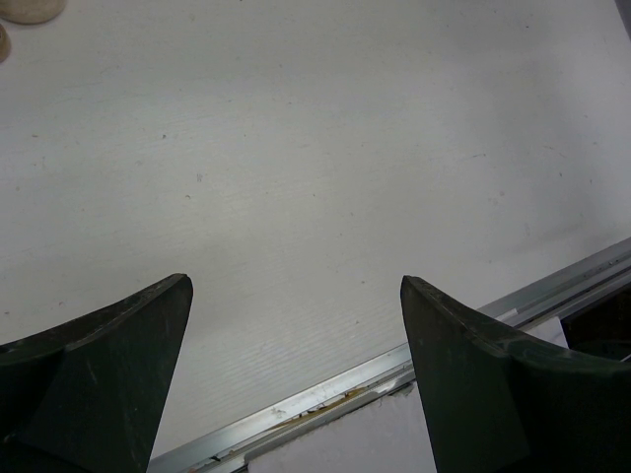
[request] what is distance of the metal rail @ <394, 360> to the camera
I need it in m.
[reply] 0.364
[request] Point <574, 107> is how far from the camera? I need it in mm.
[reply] 494
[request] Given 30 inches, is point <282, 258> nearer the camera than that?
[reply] Yes.
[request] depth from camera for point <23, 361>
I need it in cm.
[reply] 6.6
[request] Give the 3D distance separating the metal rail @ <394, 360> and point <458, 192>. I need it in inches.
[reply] 7.5
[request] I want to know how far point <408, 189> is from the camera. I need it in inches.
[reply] 15.6
